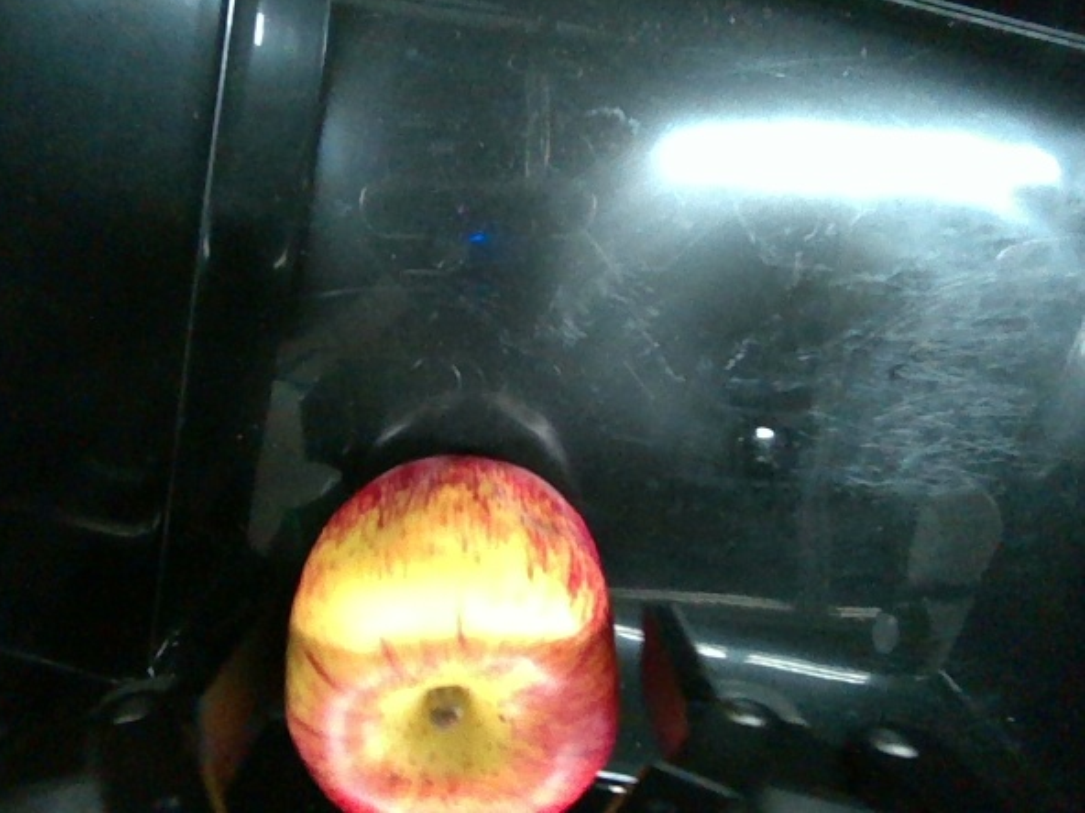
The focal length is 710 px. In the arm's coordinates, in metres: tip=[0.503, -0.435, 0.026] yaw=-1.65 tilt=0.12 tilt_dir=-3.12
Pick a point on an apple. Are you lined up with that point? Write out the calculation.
Apple: pixel (451, 649)
Where the gripper would land: (459, 649)
Error right in the image ~ 0.001 m
Error up in the image ~ 0.023 m
Image right, in the arm's axes = (cos(yaw), sin(yaw)) = (cos(-1.65), sin(-1.65)) = (-0.079, -0.997)
Image up, in the arm's axes = (-sin(yaw), cos(yaw)) = (0.997, -0.079)
Move = error right * image right + error up * image up = 0.001 * (-0.079, -0.997) + 0.023 * (0.997, -0.079) = (0.023, -0.003) m
New position = tip + move = (0.503, -0.435) + (0.023, -0.003) = (0.526, -0.438) m
Length of the move = sqrt(0.023**2 + (-0.003)**2) = 0.023 m
Lined up (within 0.02 m)? 0.023 >= 0.02, so no
